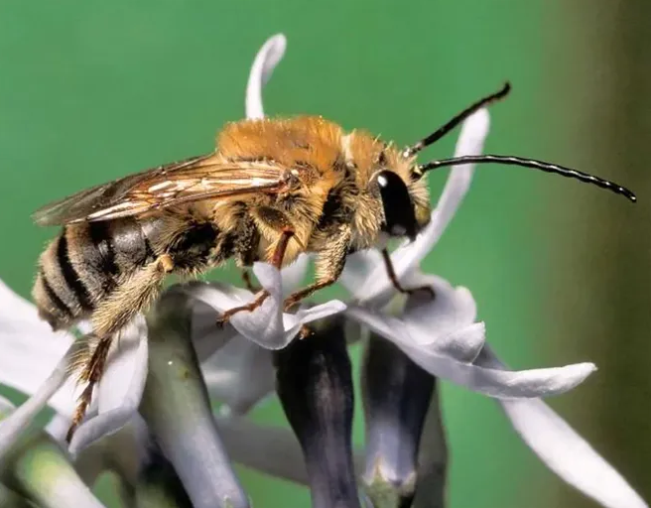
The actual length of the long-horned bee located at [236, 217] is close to 1.5 cm.
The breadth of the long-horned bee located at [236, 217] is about 0.4 cm.
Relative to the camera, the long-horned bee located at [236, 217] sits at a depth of 4.0 cm.
